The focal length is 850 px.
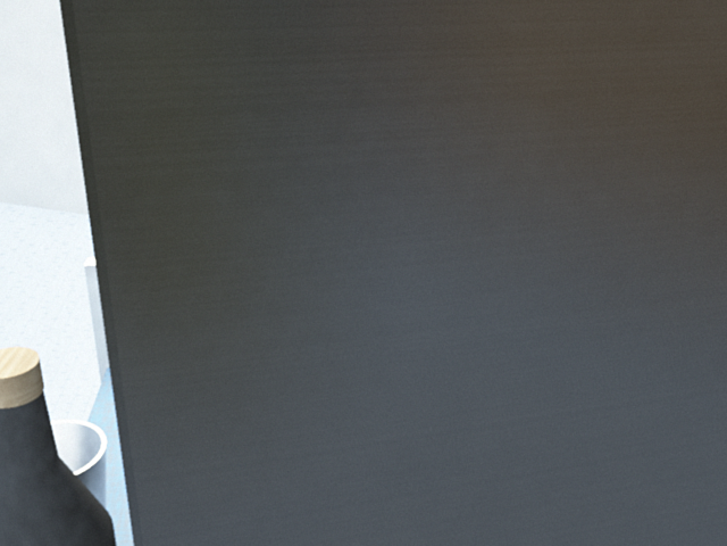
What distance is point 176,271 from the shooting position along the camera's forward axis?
23.6cm

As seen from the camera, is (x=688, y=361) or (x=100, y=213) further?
(x=688, y=361)

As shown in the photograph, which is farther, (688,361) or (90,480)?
(90,480)

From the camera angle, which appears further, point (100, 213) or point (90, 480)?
point (90, 480)

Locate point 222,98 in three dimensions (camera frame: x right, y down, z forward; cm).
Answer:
(-3.6, -4.5, 21.9)

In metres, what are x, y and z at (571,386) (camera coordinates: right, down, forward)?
(0.072, 0.039, 0.290)

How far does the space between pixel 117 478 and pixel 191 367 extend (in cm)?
61.0

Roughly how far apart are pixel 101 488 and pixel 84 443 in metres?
0.047

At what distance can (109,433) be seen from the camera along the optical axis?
871mm

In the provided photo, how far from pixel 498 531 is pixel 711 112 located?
6.45 inches

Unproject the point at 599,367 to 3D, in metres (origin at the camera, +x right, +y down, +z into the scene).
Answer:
(0.081, 0.033, 0.290)

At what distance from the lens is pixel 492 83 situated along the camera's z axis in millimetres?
236

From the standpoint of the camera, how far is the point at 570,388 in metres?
0.291

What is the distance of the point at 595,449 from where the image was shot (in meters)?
0.306

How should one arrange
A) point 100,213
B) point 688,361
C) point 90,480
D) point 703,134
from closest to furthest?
point 100,213 → point 703,134 → point 688,361 → point 90,480

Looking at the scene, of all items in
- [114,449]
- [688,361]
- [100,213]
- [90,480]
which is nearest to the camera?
[100,213]

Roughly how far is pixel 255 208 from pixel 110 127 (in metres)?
0.043

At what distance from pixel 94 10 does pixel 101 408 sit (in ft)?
2.518

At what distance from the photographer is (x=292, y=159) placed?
231 mm

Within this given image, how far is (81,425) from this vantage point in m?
0.704

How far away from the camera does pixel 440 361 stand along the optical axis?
0.272 metres

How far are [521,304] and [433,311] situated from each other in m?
0.030

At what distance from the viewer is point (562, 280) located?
10.65 inches
